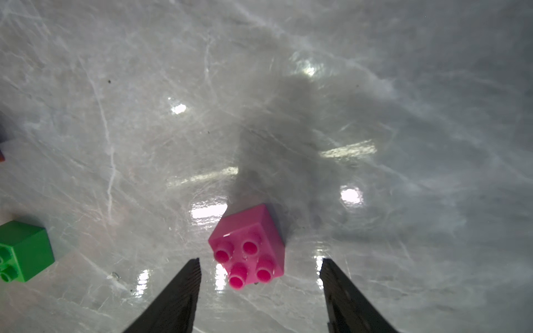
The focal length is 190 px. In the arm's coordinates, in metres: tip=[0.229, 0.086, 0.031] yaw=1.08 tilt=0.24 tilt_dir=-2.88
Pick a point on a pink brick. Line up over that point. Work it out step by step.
Pink brick: pixel (248, 247)
Where the gripper would land: (262, 269)
Offset right in the image: about -0.007 m
Offset up in the image: about 0.011 m
Image right, in the arm's axes = (cos(yaw), sin(yaw)) = (cos(1.08), sin(1.08)) = (0.471, 0.882)
Image up, in the arm's axes = (-sin(yaw), cos(yaw)) = (-0.882, 0.471)
Move = offset right * image right + offset up * image up = -0.007 * (0.471, 0.882) + 0.011 * (-0.882, 0.471) = (-0.013, -0.001) m
New position = tip + move = (0.229, 0.086) + (-0.013, -0.001) = (0.216, 0.085) m
Distance to move = sqrt((-0.013)^2 + (-0.001)^2) = 0.013 m
Lined up to begin with (within 0.02 m)? 0.013 < 0.02, so yes
